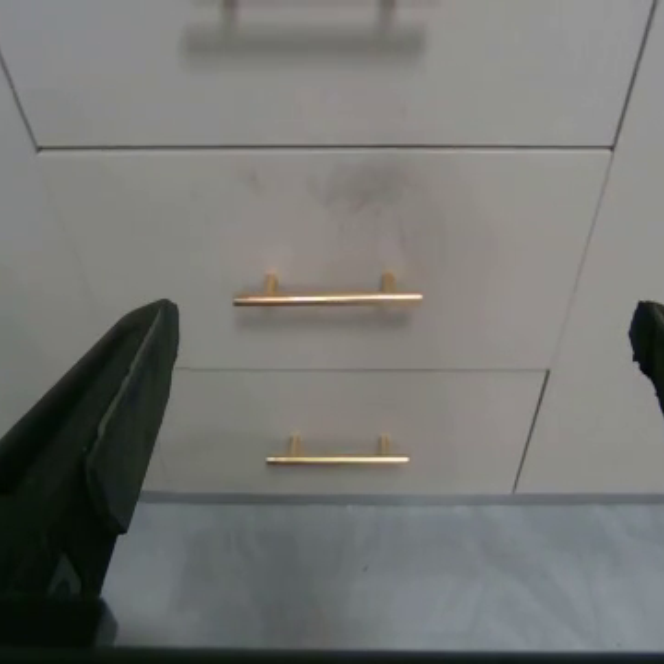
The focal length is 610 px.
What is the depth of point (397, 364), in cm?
56.0
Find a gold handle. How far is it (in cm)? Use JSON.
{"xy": [296, 460], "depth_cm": 66.5}
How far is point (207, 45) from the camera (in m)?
0.351
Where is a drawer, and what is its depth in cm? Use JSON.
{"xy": [454, 72], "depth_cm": 36.0}
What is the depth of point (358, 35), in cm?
34.5
